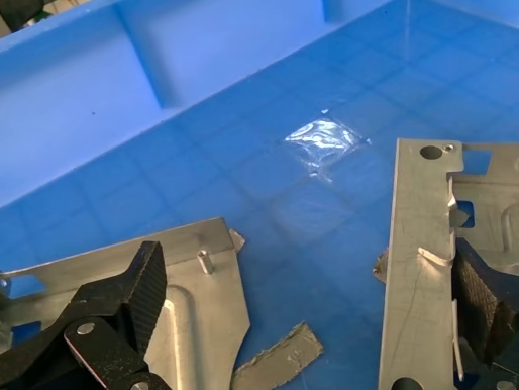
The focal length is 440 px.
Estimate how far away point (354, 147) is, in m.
0.21
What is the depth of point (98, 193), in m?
0.23
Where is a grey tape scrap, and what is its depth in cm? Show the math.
Location: (275, 357)
Opposite edges: (257, 354), (280, 385)
Apparent span = sqrt((280 - 257)**2 + (385 - 354)**2) = 39 px
Actual span ~ 1.3 cm
Depth = focal length * actual span / apparent span = 440 * 1.3 / 39 = 14.7 cm
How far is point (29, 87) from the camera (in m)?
0.21
